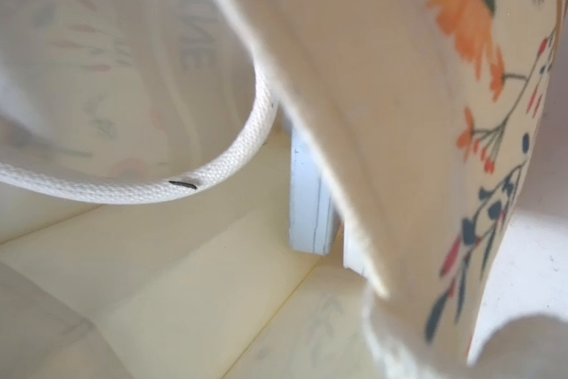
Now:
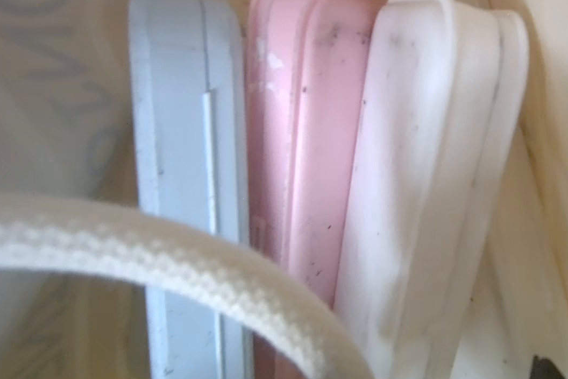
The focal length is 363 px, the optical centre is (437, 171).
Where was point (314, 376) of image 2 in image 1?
moved
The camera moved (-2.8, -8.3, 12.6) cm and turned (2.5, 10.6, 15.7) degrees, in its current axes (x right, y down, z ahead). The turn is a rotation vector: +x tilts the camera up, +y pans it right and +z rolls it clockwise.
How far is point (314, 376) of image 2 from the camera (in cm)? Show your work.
Match in image 1: it moved, so can't triangulate
Depth ~ 6.9 cm
